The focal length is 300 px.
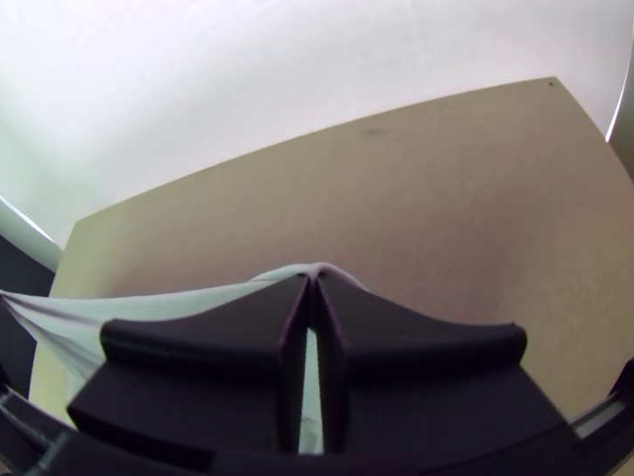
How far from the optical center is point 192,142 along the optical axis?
1.634ft

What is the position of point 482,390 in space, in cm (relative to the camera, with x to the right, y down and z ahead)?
(2.5, 2.4, 3.7)

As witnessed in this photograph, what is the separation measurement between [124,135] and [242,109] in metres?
0.257

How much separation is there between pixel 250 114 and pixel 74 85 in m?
0.353

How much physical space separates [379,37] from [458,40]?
11.9 centimetres

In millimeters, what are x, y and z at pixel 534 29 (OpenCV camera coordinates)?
(339, -302, 285)

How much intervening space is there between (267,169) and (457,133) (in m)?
0.275

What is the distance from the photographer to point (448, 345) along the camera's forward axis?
0.128 feet

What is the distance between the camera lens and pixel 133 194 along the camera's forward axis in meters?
0.620

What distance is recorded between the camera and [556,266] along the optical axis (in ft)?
0.712

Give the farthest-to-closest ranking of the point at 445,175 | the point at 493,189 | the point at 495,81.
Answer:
the point at 495,81
the point at 445,175
the point at 493,189

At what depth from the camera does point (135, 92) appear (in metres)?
0.399

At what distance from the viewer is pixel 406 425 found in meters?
0.033

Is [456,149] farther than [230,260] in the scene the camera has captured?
No

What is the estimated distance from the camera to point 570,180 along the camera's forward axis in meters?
0.241

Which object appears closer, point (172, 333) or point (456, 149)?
point (172, 333)

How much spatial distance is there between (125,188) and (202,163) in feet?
0.794

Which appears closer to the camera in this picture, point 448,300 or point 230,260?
point 448,300

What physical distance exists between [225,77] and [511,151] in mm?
406

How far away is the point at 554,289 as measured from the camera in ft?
0.689

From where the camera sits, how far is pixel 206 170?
20.18 inches

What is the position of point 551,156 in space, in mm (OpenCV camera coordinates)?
(272, -84, 262)

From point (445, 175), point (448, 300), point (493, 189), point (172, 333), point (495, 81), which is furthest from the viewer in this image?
point (495, 81)
